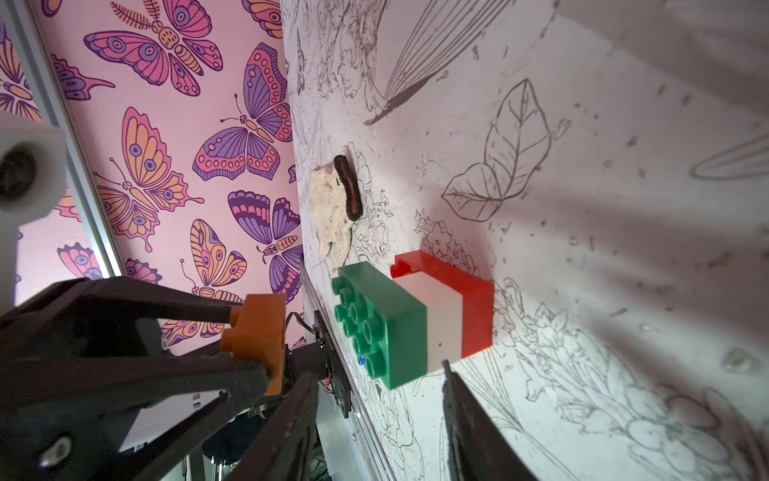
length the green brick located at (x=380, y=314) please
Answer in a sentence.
My estimate is 65 mm.
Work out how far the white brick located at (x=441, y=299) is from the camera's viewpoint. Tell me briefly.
About 116 mm.
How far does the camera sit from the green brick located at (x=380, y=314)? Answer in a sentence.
Its depth is about 109 mm.
